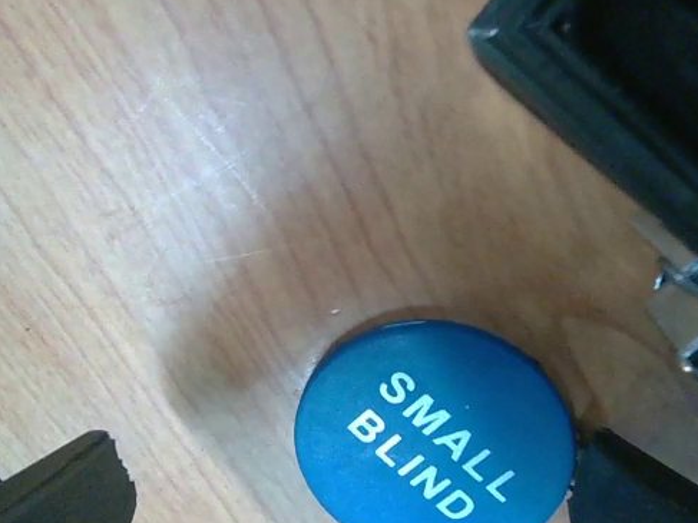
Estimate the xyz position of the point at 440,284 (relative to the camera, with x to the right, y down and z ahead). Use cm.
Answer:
(1.5, 0.4, 9.2)

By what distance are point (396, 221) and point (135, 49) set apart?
0.050 metres

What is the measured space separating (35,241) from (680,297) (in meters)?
0.104

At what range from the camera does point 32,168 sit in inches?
3.88

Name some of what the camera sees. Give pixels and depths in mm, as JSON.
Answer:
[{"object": "open black case", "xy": [685, 48], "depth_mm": 43}, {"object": "table", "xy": [98, 133], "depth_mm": 94}, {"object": "SMALL BLIND button", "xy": [434, 437], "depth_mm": 93}]

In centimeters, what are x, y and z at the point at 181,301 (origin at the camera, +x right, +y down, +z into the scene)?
(-3.1, 0.7, 10.2)

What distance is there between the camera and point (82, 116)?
0.094 metres

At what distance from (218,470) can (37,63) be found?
0.270ft

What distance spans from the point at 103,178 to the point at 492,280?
0.224ft

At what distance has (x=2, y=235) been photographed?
0.104 metres

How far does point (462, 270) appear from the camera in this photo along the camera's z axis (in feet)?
0.297

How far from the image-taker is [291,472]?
0.110 m

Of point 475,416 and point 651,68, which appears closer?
point 651,68

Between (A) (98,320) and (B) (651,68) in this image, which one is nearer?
(B) (651,68)

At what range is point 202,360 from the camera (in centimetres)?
10.5

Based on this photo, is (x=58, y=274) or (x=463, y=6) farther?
(x=58, y=274)

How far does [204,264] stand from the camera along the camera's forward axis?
9.9 centimetres

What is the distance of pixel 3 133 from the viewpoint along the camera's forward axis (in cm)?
9.7
